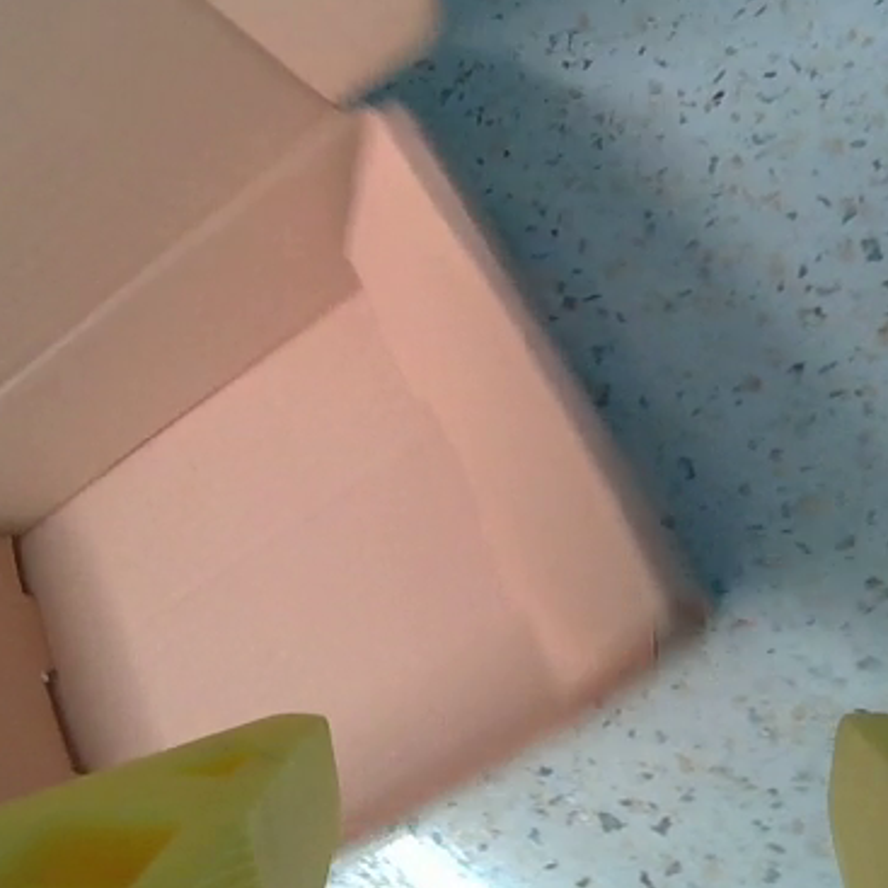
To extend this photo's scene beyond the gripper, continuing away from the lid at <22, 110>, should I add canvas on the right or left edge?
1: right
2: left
1
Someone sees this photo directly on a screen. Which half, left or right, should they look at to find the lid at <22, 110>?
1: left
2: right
1
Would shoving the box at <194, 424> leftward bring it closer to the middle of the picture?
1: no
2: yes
1
